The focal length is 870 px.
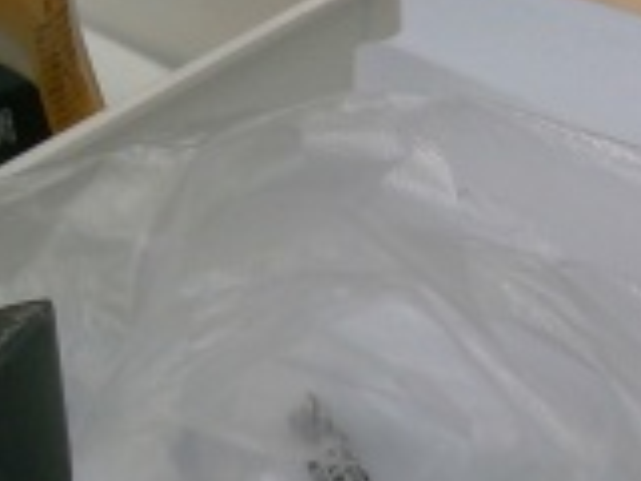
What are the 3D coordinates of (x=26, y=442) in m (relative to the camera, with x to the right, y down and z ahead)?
(-0.029, 0.020, 0.086)

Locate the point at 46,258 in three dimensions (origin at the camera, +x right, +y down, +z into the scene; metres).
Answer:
(-0.071, 0.005, 0.229)

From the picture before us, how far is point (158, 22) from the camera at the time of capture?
0.41 m

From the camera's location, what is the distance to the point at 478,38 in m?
0.40

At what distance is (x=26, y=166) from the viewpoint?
0.707 ft

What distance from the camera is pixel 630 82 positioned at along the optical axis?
356 mm

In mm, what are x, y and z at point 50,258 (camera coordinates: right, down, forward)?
(-70, 5, 229)

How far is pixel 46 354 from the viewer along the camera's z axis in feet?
0.30

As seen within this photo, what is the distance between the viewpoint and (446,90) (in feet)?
1.21

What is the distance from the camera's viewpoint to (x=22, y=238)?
0.22m

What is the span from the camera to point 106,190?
233 millimetres

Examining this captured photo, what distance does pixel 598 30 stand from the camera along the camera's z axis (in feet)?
1.28
